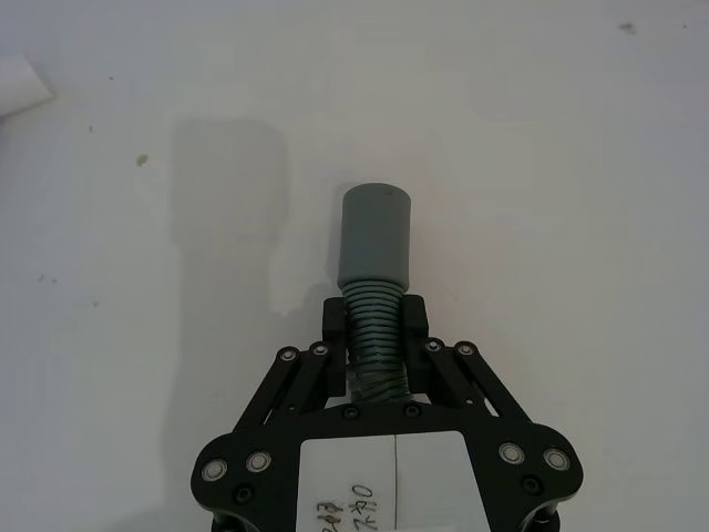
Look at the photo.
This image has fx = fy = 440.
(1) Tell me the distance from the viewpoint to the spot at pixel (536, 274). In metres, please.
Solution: Looks like 0.201 m.
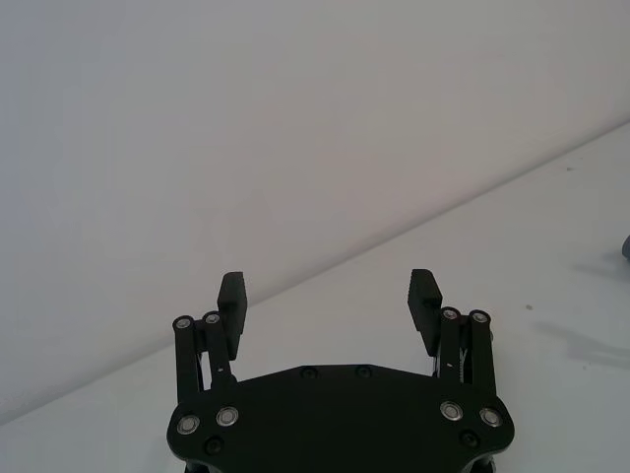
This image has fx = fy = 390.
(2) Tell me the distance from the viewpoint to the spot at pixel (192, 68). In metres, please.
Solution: Looks like 0.298 m.
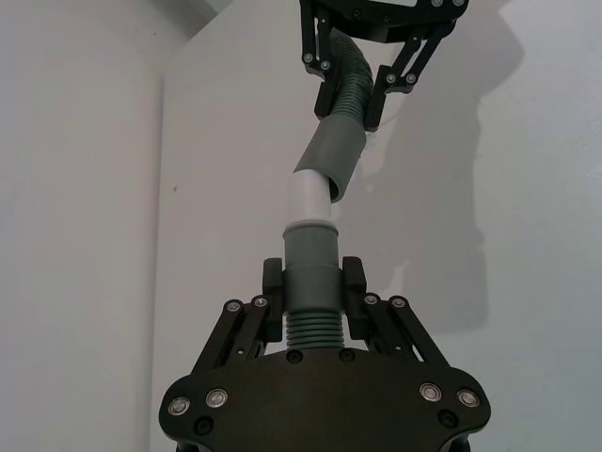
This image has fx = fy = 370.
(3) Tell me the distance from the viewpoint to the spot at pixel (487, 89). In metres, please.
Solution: Looks like 0.285 m.
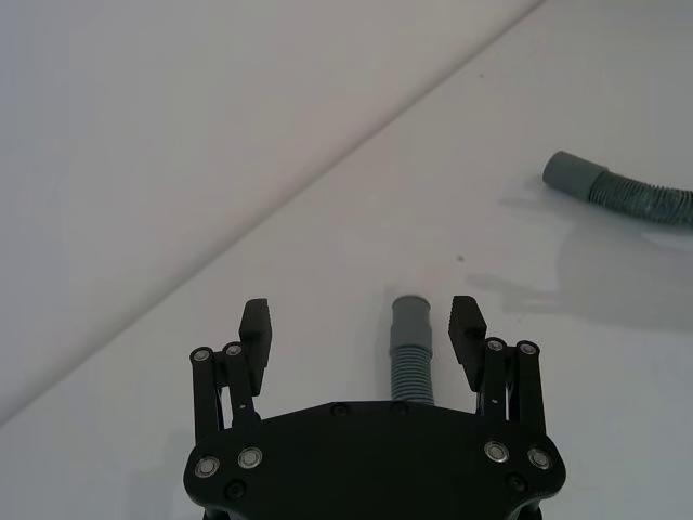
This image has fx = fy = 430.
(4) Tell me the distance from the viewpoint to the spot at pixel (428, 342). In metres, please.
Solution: Looks like 0.254 m.
